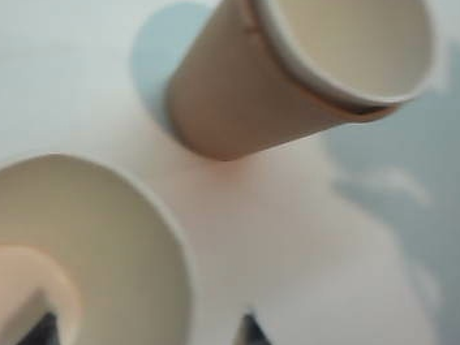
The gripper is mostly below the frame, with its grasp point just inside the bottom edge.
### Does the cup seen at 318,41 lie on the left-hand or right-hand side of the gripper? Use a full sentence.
Relative to the end effector, the cup seen at 318,41 falls on the right.

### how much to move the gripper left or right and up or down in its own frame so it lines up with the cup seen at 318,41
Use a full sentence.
Aligning the claw with the cup seen at 318,41 in the gripper's frame takes 5.6 centimeters to the right and 2.2 centimeters down.

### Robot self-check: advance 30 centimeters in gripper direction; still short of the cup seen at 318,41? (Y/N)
N

